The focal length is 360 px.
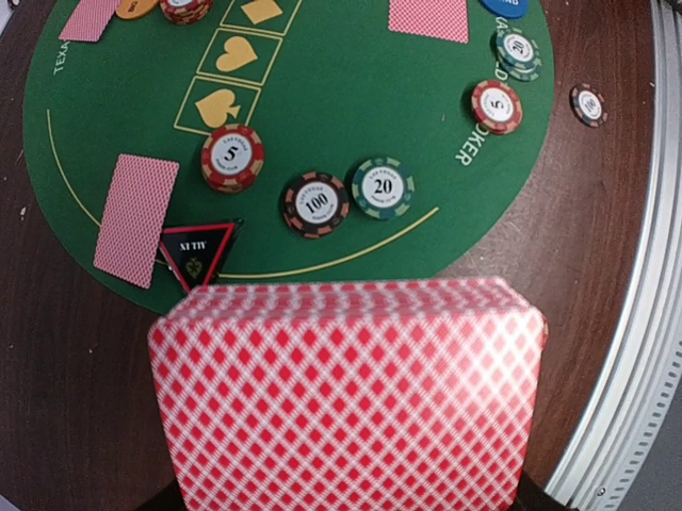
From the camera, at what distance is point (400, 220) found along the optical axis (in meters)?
0.235

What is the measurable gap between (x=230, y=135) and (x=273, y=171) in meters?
0.039

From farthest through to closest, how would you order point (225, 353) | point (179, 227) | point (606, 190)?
point (606, 190) → point (179, 227) → point (225, 353)

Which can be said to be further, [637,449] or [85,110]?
[637,449]

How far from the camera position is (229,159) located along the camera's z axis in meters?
0.206

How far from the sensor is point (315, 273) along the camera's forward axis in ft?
0.770

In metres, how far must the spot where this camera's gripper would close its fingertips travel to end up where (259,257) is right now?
0.163

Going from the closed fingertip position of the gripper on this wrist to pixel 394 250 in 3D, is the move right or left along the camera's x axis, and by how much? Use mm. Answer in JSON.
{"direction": "right", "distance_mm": 29}

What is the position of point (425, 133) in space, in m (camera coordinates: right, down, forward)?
(0.052, -0.092, 0.234)

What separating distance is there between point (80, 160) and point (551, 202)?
37.3cm

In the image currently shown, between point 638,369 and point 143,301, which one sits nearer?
point 143,301

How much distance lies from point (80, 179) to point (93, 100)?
0.068m

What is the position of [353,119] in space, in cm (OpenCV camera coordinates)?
(0.2, -10.0, 23.1)

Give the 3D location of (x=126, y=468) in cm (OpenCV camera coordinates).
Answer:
(-19.6, 17.7, 23.7)

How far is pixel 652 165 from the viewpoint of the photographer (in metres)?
0.245

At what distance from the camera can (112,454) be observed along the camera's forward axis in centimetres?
23.6

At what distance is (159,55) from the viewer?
0.222 meters

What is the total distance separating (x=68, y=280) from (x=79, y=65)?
189 millimetres

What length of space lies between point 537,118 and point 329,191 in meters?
0.173

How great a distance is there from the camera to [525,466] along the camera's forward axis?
0.824 ft

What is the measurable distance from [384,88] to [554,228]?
164 mm

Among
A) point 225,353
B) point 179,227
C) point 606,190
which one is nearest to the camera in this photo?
point 225,353

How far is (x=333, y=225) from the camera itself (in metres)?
0.224

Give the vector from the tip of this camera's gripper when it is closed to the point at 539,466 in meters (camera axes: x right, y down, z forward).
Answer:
(0.166, 0.124, 0.159)

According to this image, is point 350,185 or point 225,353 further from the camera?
point 350,185

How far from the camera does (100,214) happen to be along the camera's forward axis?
0.226 m

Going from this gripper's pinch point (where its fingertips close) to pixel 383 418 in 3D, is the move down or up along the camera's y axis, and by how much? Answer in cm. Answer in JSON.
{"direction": "up", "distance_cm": 3.0}
